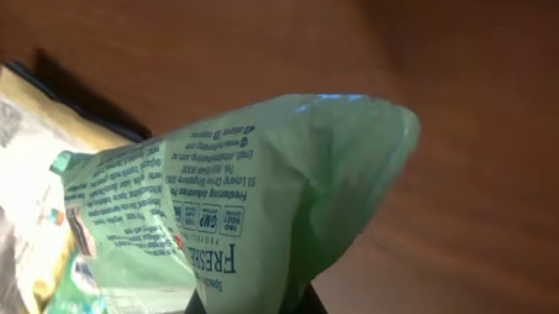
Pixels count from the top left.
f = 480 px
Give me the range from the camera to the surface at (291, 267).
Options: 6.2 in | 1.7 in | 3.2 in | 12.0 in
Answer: 3.2 in
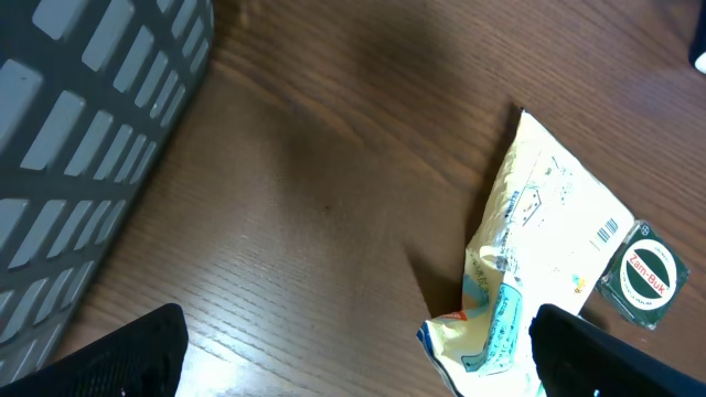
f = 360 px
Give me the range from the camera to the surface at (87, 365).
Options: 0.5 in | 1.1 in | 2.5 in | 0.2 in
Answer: 2.5 in
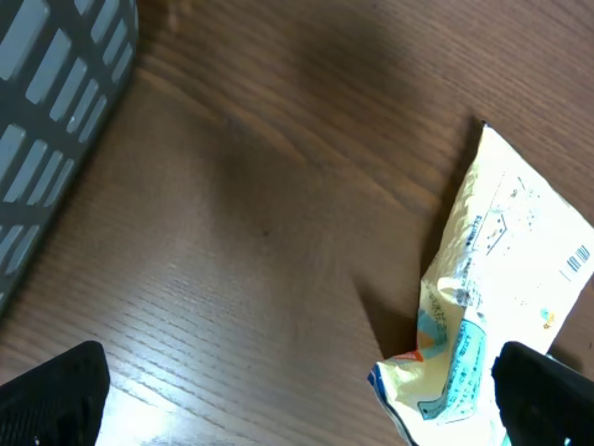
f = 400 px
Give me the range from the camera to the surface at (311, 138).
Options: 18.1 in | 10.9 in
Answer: 10.9 in
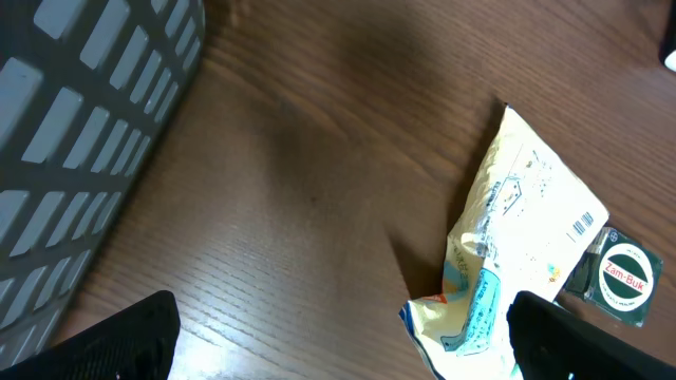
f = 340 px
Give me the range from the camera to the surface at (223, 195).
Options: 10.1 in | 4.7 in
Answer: 10.1 in
